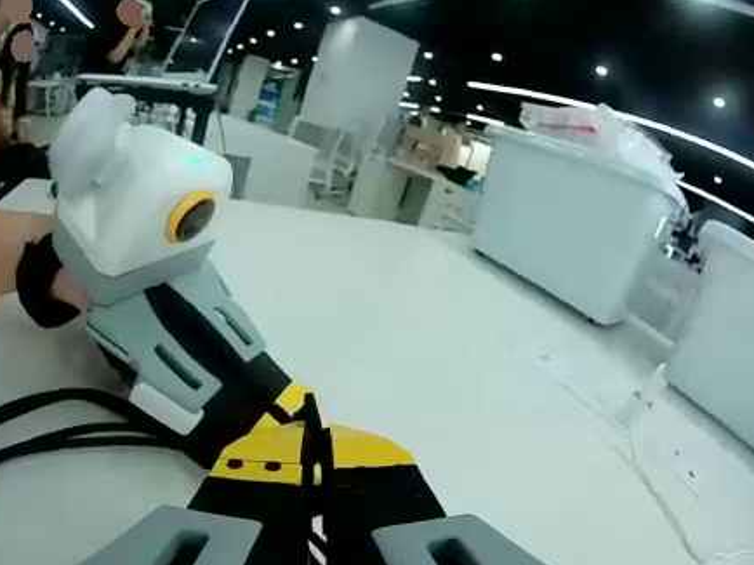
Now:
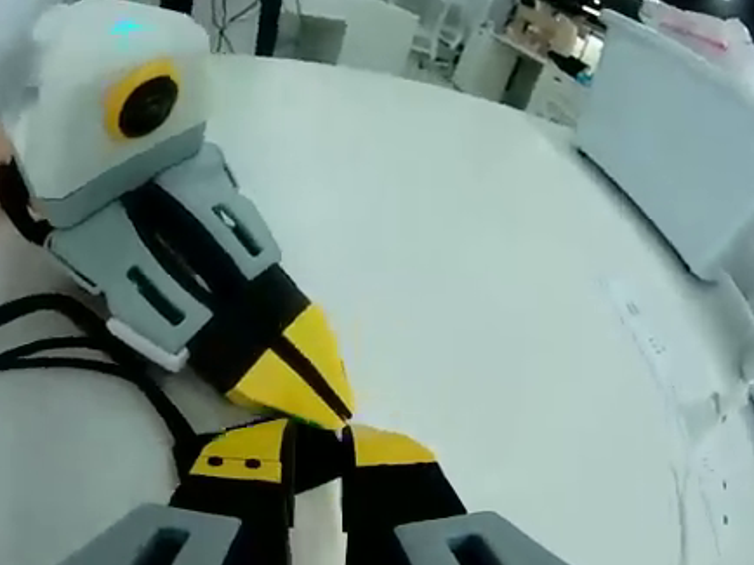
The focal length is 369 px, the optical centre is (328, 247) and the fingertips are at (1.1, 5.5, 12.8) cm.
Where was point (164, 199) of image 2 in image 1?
[176, 297]
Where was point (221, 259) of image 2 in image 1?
[223, 346]
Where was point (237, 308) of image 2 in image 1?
[238, 382]
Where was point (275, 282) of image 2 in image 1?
[265, 364]
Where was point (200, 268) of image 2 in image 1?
[206, 352]
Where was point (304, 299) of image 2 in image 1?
[287, 378]
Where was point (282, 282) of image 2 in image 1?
[270, 365]
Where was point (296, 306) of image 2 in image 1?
[282, 382]
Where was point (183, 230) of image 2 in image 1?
[191, 321]
